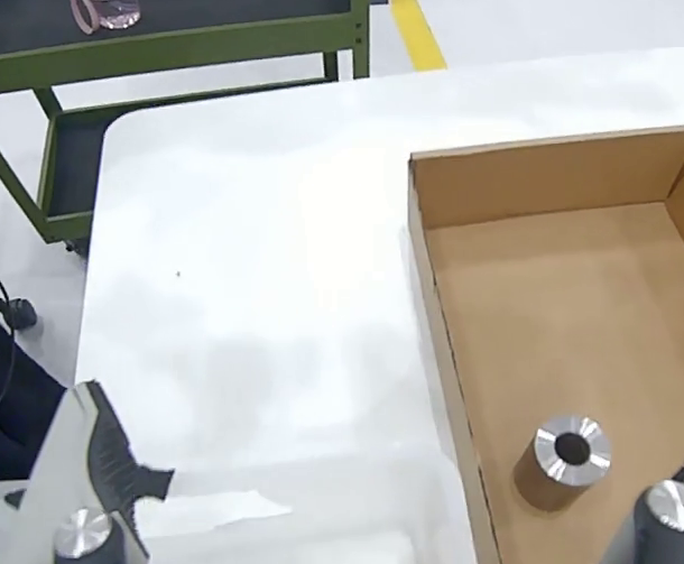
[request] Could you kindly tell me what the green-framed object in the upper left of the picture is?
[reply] It appears to be a cart or shelf unit with a green frame and dark shelves.
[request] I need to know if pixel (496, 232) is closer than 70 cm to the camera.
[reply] Yes
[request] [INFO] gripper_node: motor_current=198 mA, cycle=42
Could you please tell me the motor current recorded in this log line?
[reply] 198 mA
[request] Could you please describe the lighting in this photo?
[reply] Bright, with a washed-out tabletop
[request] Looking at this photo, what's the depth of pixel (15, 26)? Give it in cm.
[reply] About 105 cm
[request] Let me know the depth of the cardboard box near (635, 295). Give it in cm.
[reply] About 36 cm
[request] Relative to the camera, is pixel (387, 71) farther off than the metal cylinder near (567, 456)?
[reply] Yes
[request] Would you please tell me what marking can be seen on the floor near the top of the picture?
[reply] There is a yellow stripe on the pale floor.
